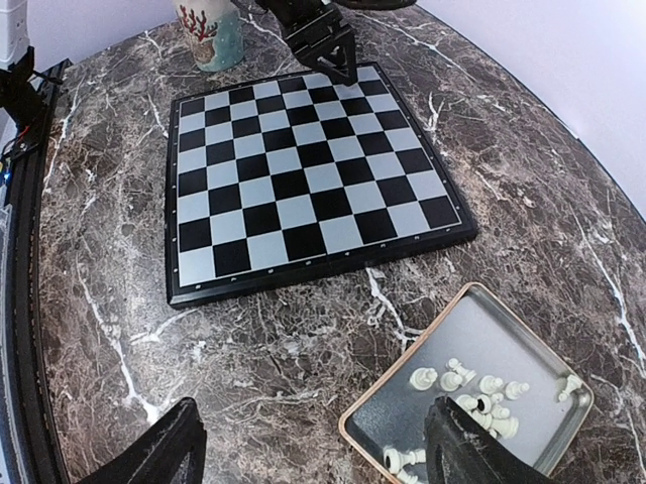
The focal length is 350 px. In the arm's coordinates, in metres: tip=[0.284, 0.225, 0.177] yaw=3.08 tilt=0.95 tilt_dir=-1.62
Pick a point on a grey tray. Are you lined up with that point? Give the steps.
Grey tray: pixel (474, 343)
Going straight down, the gripper lands at: (319, 418)
Error right in the picture ≈ 0.131 m
Error up in the picture ≈ 0.053 m
Picture right, in the arm's axes = (cos(yaw), sin(yaw)) = (cos(3.08), sin(3.08)) = (-0.998, 0.062)
Picture up, in the arm's axes = (-sin(yaw), cos(yaw)) = (-0.062, -0.998)
Move = error right × picture right + error up × picture up = 0.131 × (-0.998, 0.062) + 0.053 × (-0.062, -0.998) = (-0.134, -0.045) m
Goal = tip + move = (0.284, 0.225) + (-0.134, -0.045) = (0.150, 0.180) m
Length of the move = √((-0.134)² + (-0.045)²) = 0.141 m
Lined up (within 0.02 m)? 0.141 ≥ 0.02, so no
